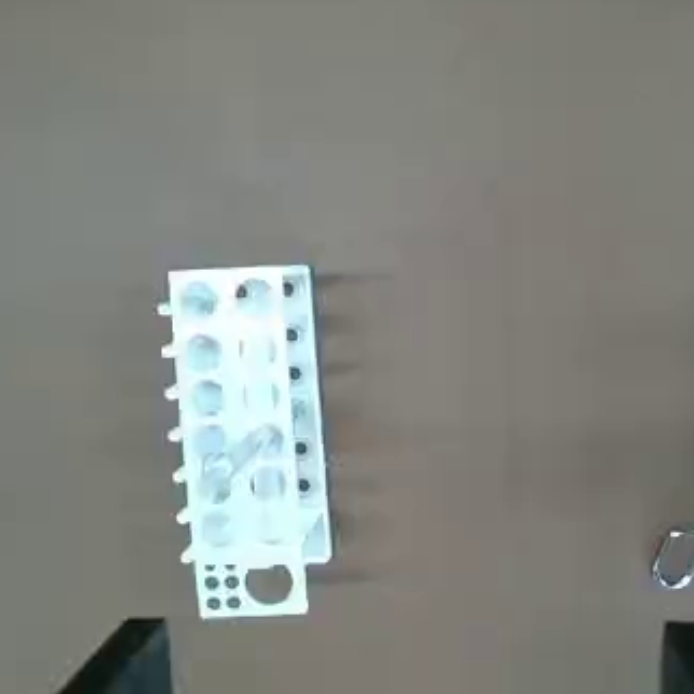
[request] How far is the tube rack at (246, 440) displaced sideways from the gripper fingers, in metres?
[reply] left: 0.135 metres
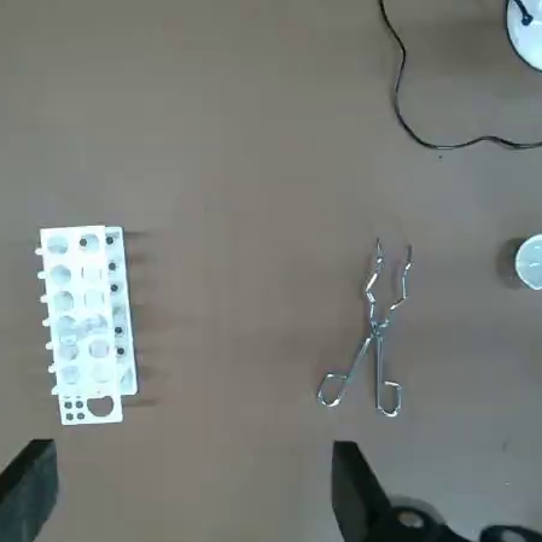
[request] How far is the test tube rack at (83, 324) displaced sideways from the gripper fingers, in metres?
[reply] left: 0.151 metres
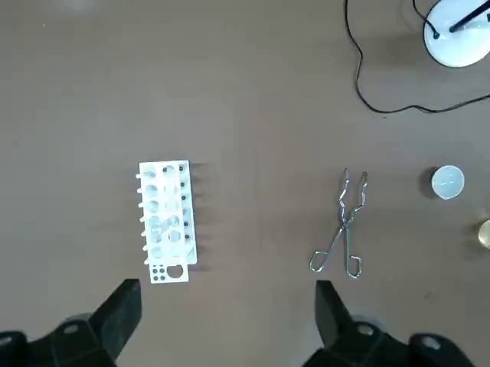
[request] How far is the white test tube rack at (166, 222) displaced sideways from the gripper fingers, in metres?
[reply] left: 0.140 metres
